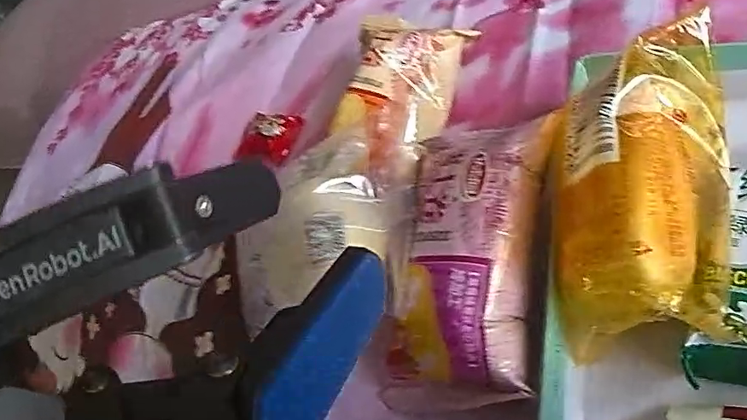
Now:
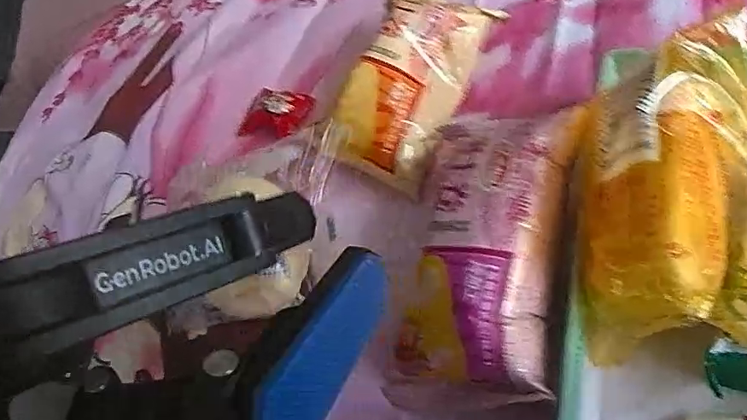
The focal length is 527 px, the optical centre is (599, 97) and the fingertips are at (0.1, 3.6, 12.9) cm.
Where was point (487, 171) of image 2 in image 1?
[465, 181]
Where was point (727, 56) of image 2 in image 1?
[690, 56]
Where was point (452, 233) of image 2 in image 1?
[435, 243]
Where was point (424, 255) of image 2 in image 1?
[410, 265]
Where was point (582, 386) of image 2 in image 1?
[564, 383]
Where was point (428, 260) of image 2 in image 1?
[413, 270]
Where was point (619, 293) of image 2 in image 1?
[589, 291]
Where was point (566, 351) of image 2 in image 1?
[545, 350]
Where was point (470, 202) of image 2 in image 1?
[450, 213]
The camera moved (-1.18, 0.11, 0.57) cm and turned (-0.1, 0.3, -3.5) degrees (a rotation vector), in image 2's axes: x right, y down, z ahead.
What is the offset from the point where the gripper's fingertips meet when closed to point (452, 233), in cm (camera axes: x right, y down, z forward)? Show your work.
Match in image 1: (435, 243)
Lens distortion: too large to triangulate
Estimated depth ~ 14.8 cm
Right of the camera ~ -4.4 cm
Down from the camera ~ 4.0 cm
From the fingertips = (right, down, depth) - fingertips = (-4.4, 4.0, 14.8) - (0.1, 3.6, 12.9) = (-4.5, 0.4, 1.9) cm
Between the fingers? no
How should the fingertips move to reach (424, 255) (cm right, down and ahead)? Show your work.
Match in image 1: (410, 265)
Lens distortion: too large to triangulate
Estimated depth ~ 14.7 cm
Right of the camera ~ -5.3 cm
Down from the camera ~ 4.7 cm
From the fingertips = (right, down, depth) - fingertips = (-5.3, 4.7, 14.7) - (0.1, 3.6, 12.9) = (-5.4, 1.1, 1.8) cm
Between the fingers? no
